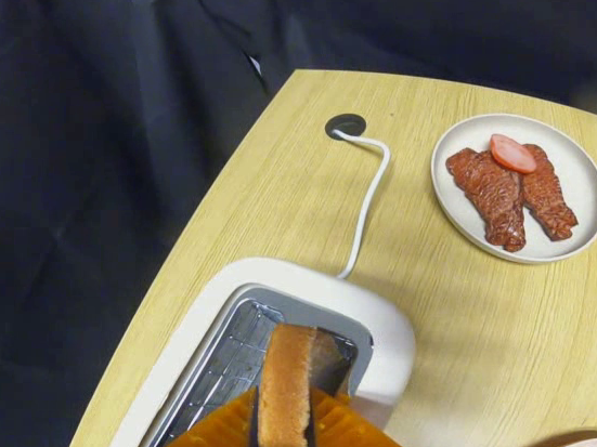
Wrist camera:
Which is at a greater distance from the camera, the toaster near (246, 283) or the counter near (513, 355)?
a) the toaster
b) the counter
b
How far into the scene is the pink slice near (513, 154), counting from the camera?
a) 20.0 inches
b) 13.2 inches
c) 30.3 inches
b
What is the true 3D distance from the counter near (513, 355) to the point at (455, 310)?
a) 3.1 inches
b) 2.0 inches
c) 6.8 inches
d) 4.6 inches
a
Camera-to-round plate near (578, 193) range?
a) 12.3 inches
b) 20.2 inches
a
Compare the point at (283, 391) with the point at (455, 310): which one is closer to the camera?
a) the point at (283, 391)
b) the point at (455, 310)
a
